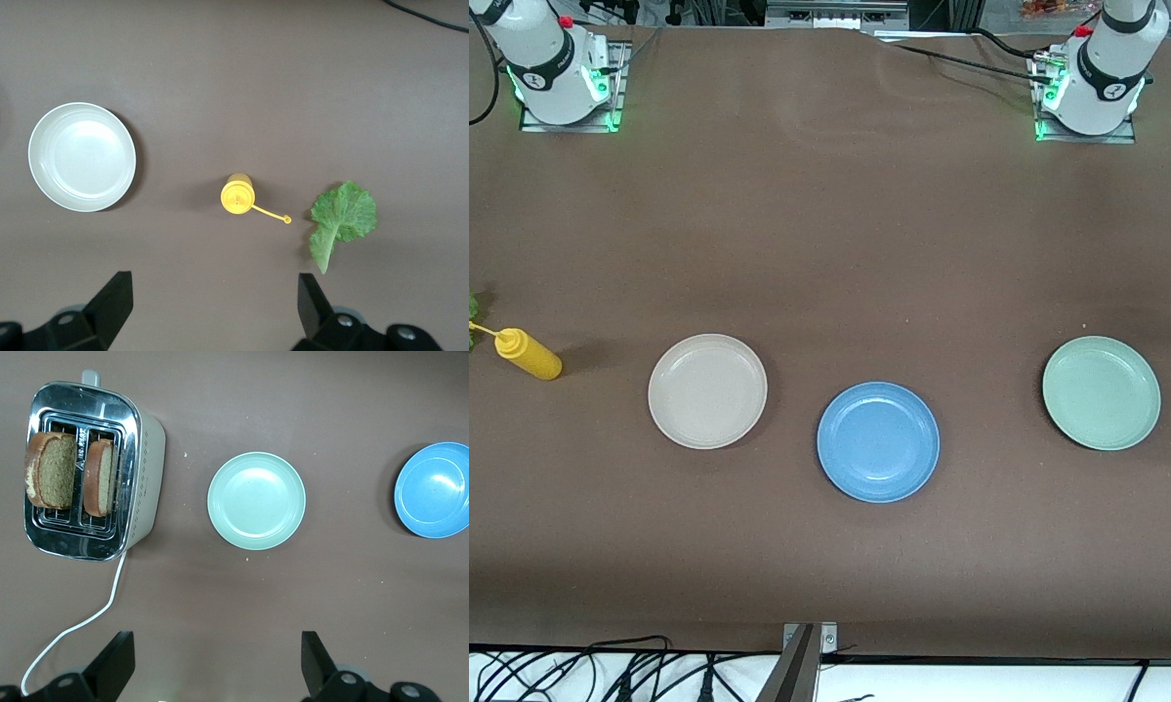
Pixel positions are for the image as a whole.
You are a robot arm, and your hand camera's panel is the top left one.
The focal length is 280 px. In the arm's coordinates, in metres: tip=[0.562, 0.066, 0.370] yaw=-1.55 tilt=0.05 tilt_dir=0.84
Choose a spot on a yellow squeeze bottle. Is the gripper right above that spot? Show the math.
Yellow squeeze bottle: at (237, 193)
Where the gripper would land: (232, 207)
Offset right in the image ≈ 0.007 m
Offset up in the image ≈ 0.019 m
Image right, in the arm's axes = (cos(yaw), sin(yaw)) = (cos(-1.55), sin(-1.55)) = (0.021, -1.000)
Image up, in the arm's axes = (-sin(yaw), cos(yaw)) = (1.000, 0.021)
Move = offset right · image right + offset up · image up = 0.007 · (0.021, -1.000) + 0.019 · (1.000, 0.021) = (0.019, -0.007) m
Target = tip + move = (0.562, 0.066) + (0.019, -0.007) = (0.581, 0.059) m
Length of the move = √(0.019² + (-0.007)²) = 0.02025 m
Lined up (within 0.02 m)? 0.02025 ≥ 0.02, so no
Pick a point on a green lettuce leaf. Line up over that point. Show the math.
Green lettuce leaf: at (342, 216)
Where the gripper would land: (232, 207)
Offset right in the image ≈ 0.193 m
Offset up in the image ≈ -0.043 m
Image right, in the arm's axes = (cos(yaw), sin(yaw)) = (cos(-1.55), sin(-1.55)) = (0.021, -1.000)
Image up, in the arm's axes = (-sin(yaw), cos(yaw)) = (1.000, 0.021)
Move = offset right · image right + offset up · image up = 0.193 · (0.021, -1.000) + (-0.043) · (1.000, 0.021) = (-0.039, -0.194) m
Target = tip + move = (0.562, 0.066) + (-0.039, -0.194) = (0.523, -0.128) m
Length of the move = √((-0.039)² + (-0.194)²) = 0.198 m
Already lined up (within 0.02 m)? 0.198 ≥ 0.02, so no
